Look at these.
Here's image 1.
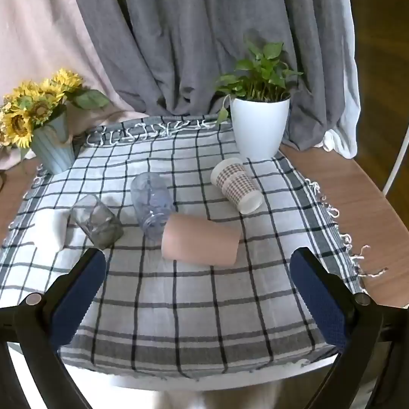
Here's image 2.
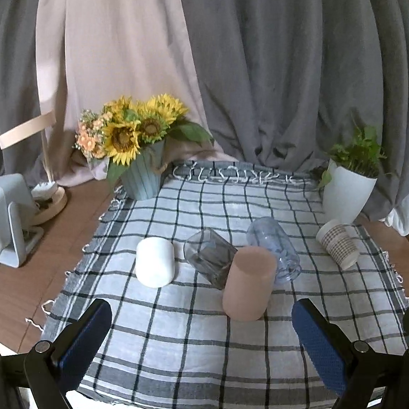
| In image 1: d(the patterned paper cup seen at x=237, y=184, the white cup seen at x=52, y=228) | 34.7 cm. |
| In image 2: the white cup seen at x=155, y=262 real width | 6.6 cm. |
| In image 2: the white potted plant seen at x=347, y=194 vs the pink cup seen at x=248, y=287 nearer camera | The pink cup. |
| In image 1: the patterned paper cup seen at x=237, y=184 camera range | 41.0 cm. |
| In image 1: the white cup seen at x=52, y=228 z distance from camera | 36.3 cm. |
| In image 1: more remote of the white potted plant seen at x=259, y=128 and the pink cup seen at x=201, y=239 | The white potted plant. |
